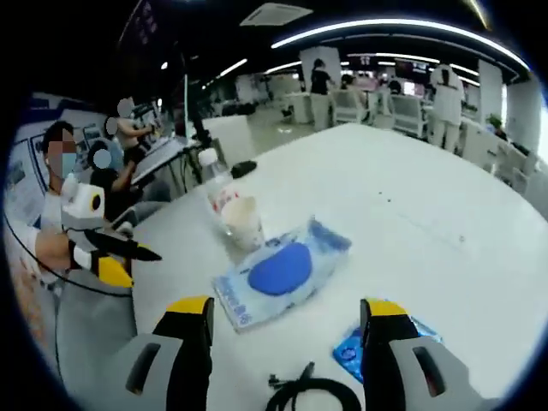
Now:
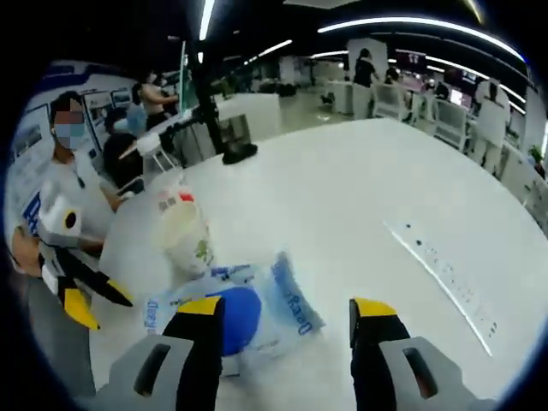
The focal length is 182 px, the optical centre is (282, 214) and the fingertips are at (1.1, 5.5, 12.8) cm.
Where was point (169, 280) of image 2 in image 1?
[229, 261]
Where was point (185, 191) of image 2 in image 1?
[235, 190]
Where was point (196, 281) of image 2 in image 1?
[255, 252]
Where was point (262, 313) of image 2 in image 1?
[312, 255]
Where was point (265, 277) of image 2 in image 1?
[305, 236]
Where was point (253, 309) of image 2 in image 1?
[305, 256]
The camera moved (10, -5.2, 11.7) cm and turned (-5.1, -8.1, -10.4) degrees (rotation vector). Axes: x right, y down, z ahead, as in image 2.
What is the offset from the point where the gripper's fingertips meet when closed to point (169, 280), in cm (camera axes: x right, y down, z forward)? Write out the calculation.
Match in image 1: (229, 261)
Lens distortion: too large to triangulate
Depth by eye ≈ 21.6 cm
Right of the camera ≈ -16.5 cm
Down from the camera ≈ 9.7 cm
Offset = (right, down, depth) − fingertips = (-16.5, 9.7, 21.6) − (1.1, 5.5, 12.8) = (-17.6, 4.2, 8.8) cm
If I closed now, would that point be between the fingertips? no
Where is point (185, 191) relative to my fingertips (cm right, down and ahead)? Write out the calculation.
Match in image 1: (235, 190)
Lens distortion: too large to triangulate
Depth by eye ≈ 21.7 cm
Right of the camera ≈ -13.0 cm
Down from the camera ≈ -3.0 cm
Offset = (right, down, depth) − fingertips = (-13.0, -3.0, 21.7) − (1.1, 5.5, 12.8) = (-14.1, -8.5, 8.9) cm
If I closed now, would that point be between the fingertips? no
